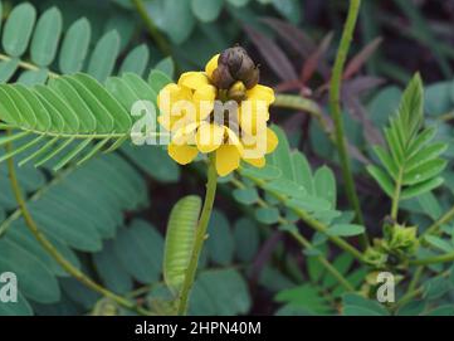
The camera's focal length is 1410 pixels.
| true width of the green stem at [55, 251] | 0.005 m. |
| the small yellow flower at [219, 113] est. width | 0.059 m. |
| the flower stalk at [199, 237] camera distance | 0.712 m. |
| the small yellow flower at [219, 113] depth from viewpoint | 0.664 m. |
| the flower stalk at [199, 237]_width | 0.005 m. |
